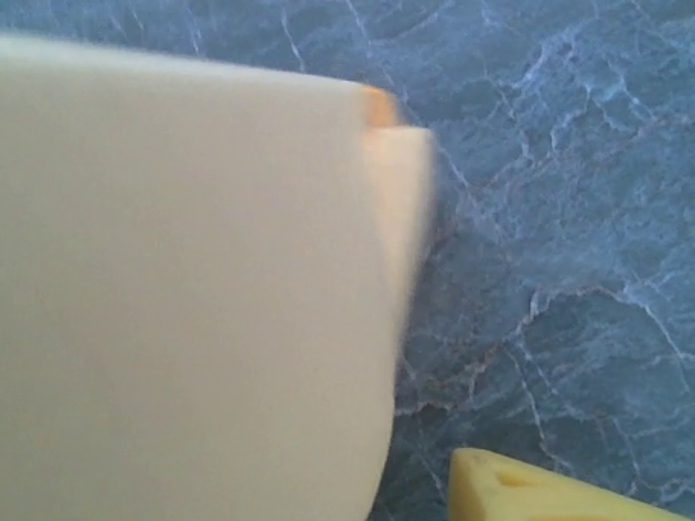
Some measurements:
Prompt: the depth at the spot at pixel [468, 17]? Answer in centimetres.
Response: 11.6 cm

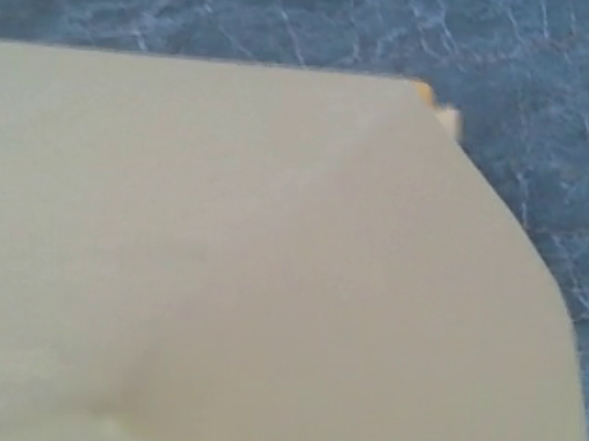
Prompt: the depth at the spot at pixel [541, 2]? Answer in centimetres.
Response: 15.7 cm

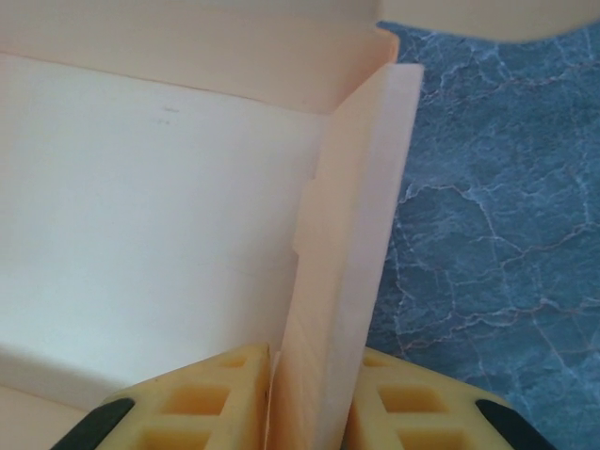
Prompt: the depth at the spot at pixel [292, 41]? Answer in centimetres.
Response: 9.5 cm

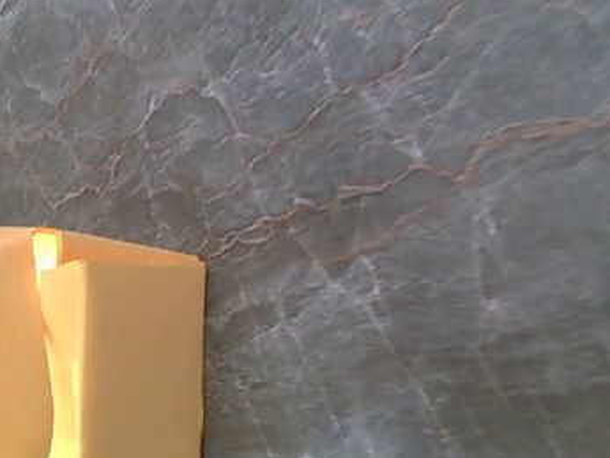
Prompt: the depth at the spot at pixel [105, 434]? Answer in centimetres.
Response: 11.5 cm

